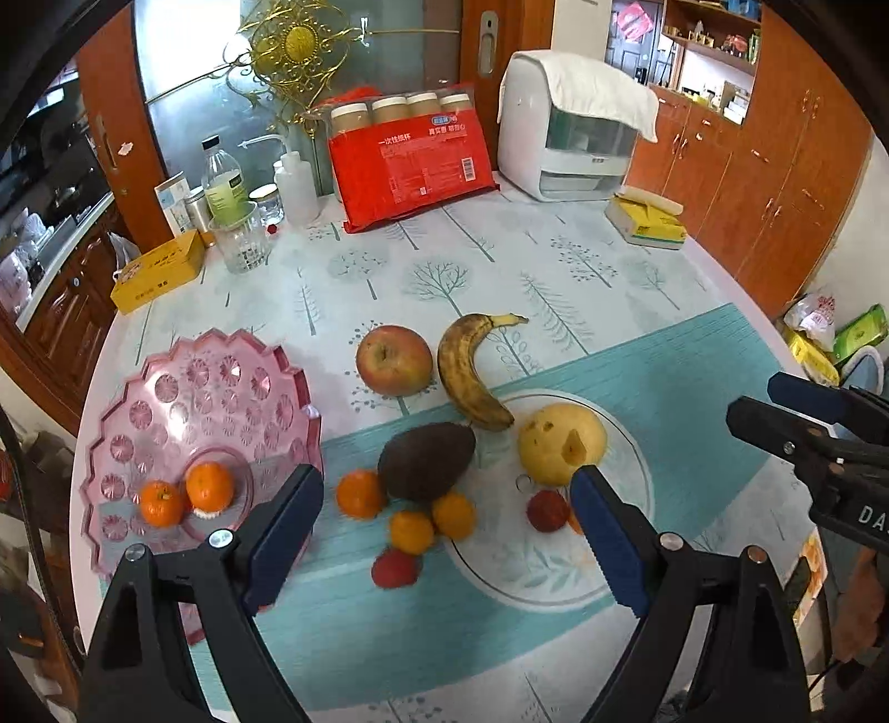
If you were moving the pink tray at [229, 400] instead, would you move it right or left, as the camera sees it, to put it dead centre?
Right.
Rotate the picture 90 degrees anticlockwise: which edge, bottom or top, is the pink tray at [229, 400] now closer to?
Bottom.
